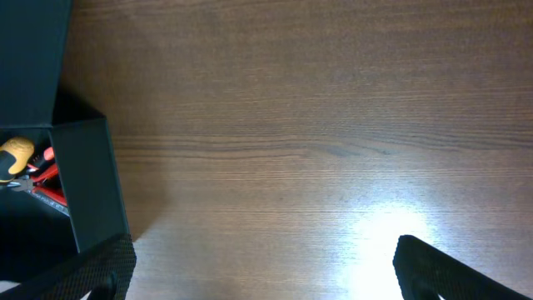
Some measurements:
whats the distance to the yellow-black screwdriver from the gripper fingers
No need to be exact. Tell me briefly.
Something like 0.37 meters.

